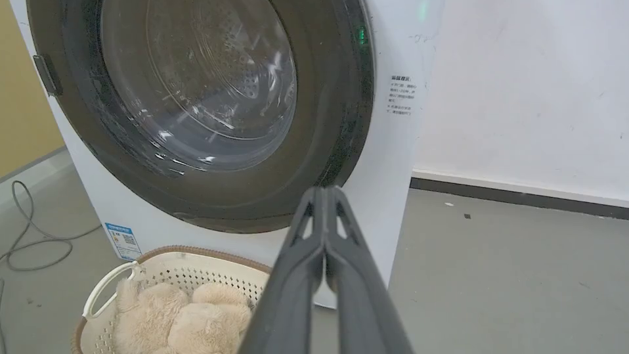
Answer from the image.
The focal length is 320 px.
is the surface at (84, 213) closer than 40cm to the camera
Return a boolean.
false
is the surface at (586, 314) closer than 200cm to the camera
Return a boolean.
true
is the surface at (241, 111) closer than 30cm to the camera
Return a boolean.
false
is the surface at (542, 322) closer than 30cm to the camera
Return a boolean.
false
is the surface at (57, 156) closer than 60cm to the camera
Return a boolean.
false
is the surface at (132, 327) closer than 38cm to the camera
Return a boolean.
false
